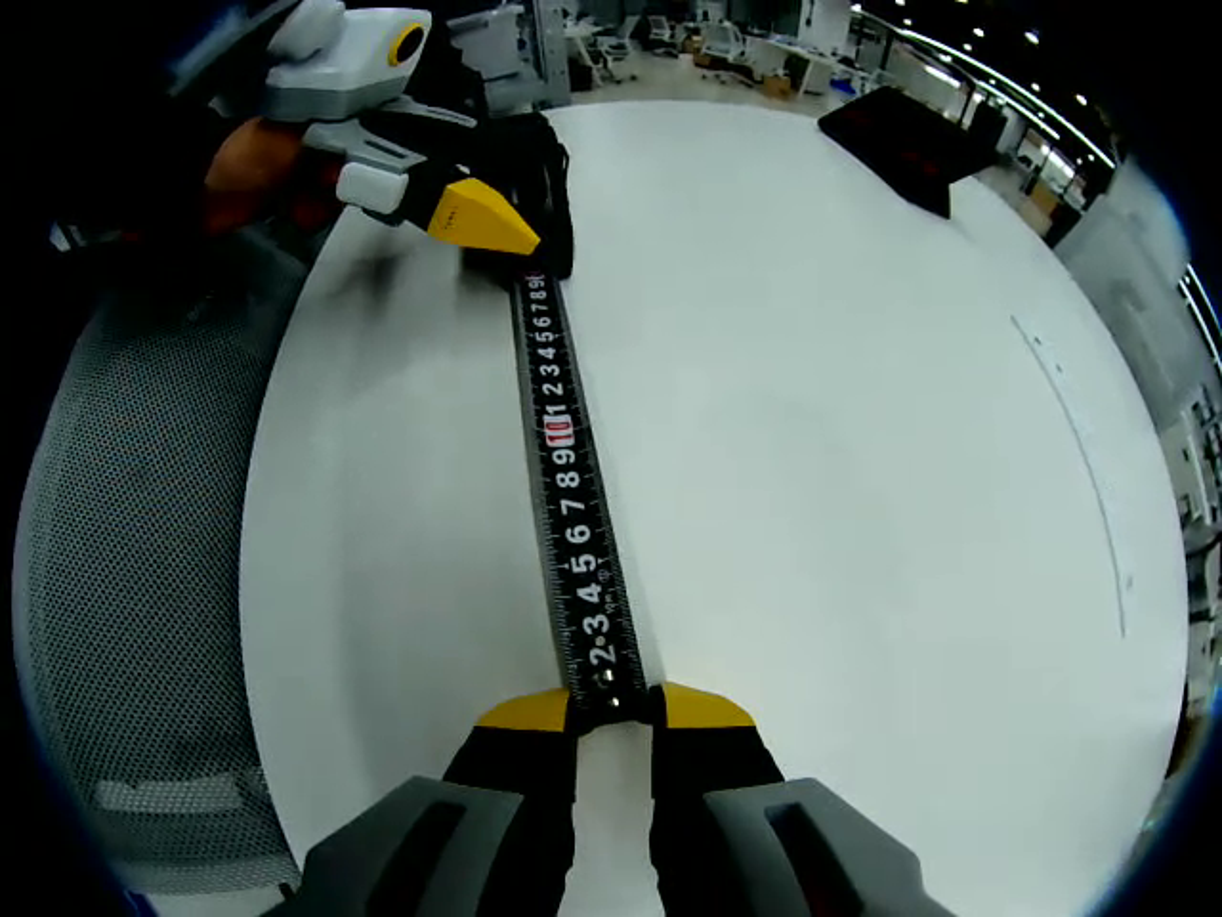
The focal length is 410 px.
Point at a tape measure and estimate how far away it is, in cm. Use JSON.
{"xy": [587, 597], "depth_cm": 11.3}
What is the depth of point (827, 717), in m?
0.115
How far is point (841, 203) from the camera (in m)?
0.216
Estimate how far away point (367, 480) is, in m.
0.153
